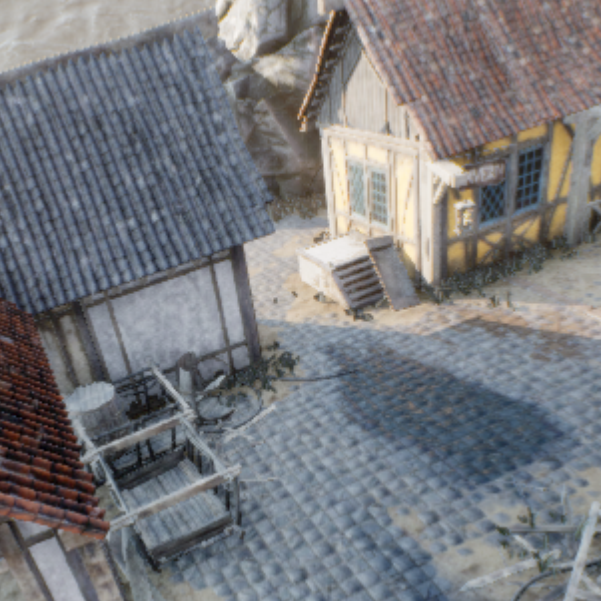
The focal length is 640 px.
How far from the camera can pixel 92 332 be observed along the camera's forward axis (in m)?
10.9

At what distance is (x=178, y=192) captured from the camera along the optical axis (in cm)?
1079

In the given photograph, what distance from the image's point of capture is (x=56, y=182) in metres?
10.2

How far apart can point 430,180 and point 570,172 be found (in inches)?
142

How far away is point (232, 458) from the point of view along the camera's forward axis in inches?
409

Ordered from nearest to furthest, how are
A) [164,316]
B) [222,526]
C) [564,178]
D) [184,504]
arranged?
[222,526]
[184,504]
[164,316]
[564,178]

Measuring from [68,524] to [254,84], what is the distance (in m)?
18.3

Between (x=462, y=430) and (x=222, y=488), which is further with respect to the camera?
(x=462, y=430)

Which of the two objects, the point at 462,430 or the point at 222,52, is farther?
the point at 222,52

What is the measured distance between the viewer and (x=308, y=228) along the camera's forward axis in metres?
19.5

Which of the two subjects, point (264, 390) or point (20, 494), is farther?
point (264, 390)

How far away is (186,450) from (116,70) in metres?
6.48

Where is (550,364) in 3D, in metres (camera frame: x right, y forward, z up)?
(4.09, 11.88, -1.21)

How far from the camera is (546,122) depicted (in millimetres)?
14083

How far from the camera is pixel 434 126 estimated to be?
1338 cm

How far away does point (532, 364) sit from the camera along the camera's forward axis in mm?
11941

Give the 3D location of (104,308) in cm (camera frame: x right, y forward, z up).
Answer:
(-348, 1094, -15)

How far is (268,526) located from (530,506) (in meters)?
3.48

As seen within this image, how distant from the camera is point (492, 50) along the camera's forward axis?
14509mm

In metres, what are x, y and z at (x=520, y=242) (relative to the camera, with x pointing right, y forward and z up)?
(4.54, 15.48, 1.07)

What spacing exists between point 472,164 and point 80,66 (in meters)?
7.42

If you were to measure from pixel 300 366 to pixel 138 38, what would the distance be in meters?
6.48

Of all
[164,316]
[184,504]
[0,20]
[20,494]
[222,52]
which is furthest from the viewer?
[0,20]
